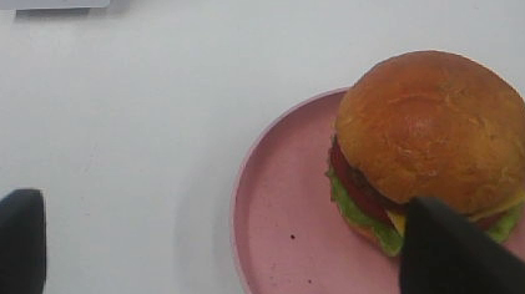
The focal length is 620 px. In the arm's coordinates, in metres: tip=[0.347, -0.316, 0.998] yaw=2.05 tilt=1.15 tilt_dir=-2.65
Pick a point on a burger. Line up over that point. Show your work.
Burger: at (432, 153)
Going straight down, the gripper lands: below the picture
Offset right in the picture ~ 0.106 m
Offset up in the picture ~ 0.135 m
Picture right, in the arm's axes = (cos(yaw), sin(yaw)) = (cos(2.05), sin(2.05)) = (-0.461, 0.887)
Picture up, in the arm's axes = (-sin(yaw), cos(yaw)) = (-0.887, -0.461)
Move = offset right * picture right + offset up * picture up = 0.106 * (-0.461, 0.887) + 0.135 * (-0.887, -0.461) = (-0.169, 0.032) m
Goal = tip + move = (0.347, -0.316) + (-0.169, 0.032) = (0.178, -0.284) m
Length of the move = sqrt((-0.169)**2 + 0.032**2) = 0.172 m
Lined up to begin with (within 0.02 m)? 0.172 >= 0.02, so no
